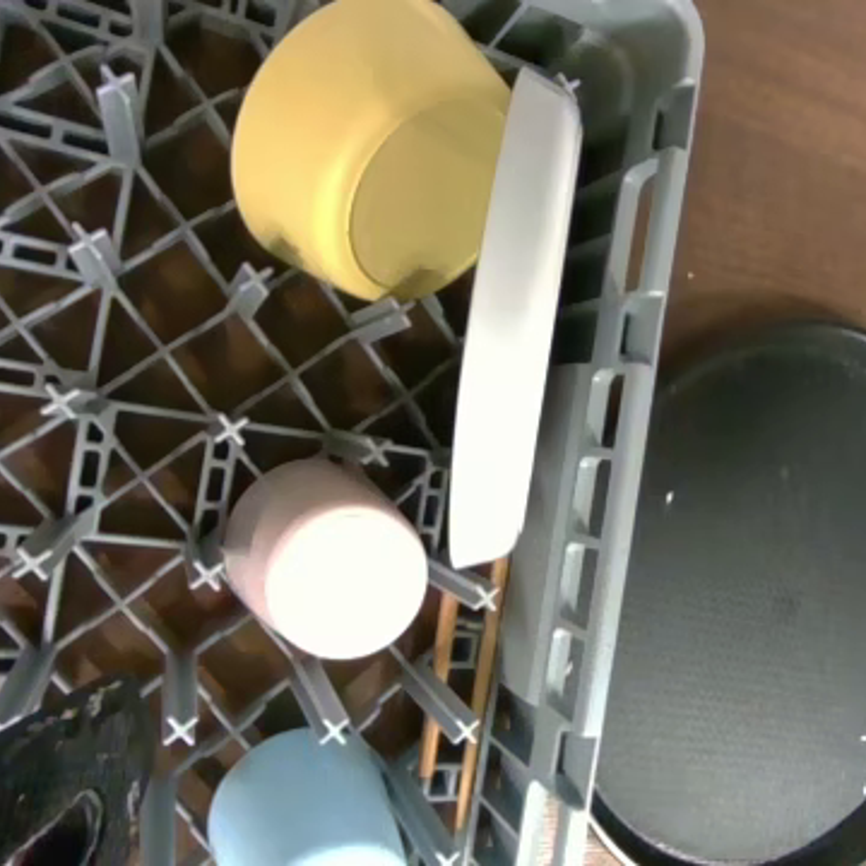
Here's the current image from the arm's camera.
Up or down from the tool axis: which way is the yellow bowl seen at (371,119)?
Shift up.
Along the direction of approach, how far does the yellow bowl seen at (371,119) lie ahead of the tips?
Something like 0.209 m.
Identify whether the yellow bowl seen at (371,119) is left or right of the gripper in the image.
Easy: left.
